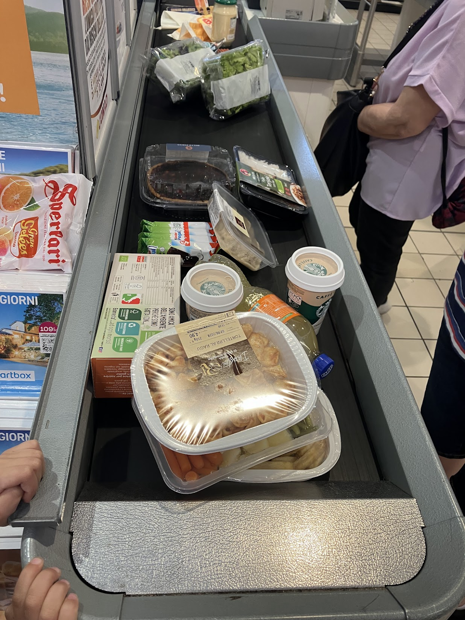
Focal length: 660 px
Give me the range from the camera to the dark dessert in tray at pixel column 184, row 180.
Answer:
44.5 inches.
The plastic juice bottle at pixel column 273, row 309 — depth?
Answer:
32.2 inches.
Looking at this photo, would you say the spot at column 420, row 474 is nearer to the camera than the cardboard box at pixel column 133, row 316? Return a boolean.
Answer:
True
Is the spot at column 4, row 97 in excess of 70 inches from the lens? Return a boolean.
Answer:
False
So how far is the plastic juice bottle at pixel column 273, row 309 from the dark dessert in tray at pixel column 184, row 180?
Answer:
16.0 inches.
